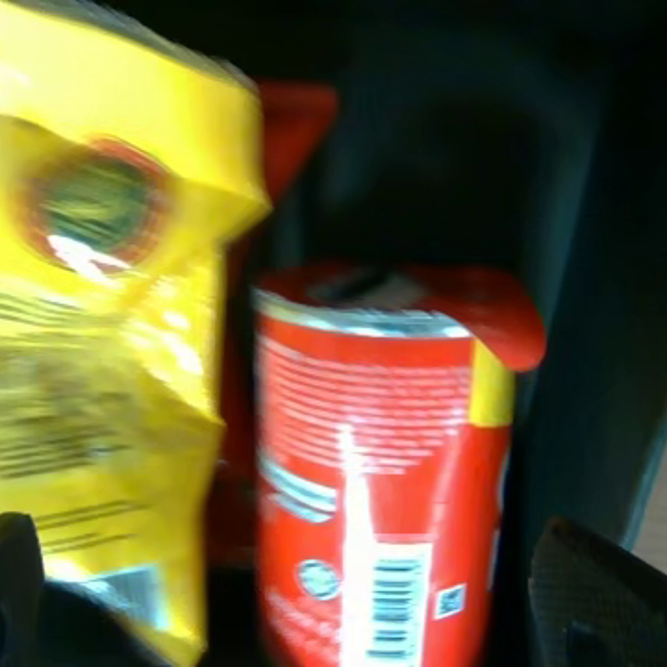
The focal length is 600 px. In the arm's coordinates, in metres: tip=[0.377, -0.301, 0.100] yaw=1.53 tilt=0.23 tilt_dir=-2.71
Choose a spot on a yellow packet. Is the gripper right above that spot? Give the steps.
Yellow packet: pixel (50, 138)
Where the gripper would land: (296, 437)
Error right in the image ≈ -0.044 m
Error up in the image ≈ 0.063 m
Image right, in the arm's axes = (cos(yaw), sin(yaw)) = (cos(1.53), sin(1.53)) = (0.041, 0.999)
Image up, in the arm's axes = (-sin(yaw), cos(yaw)) = (-0.999, 0.041)
Move = error right * image right + error up * image up = -0.044 * (0.041, 0.999) + 0.063 * (-0.999, 0.041) = (-0.065, -0.041) m
New position = tip + move = (0.377, -0.301) + (-0.065, -0.041) = (0.312, -0.342) m
Length of the move = sqrt((-0.065)^2 + (-0.041)^2) = 0.077 m
Lined up (within 0.02 m)? 0.077 >= 0.02, so no
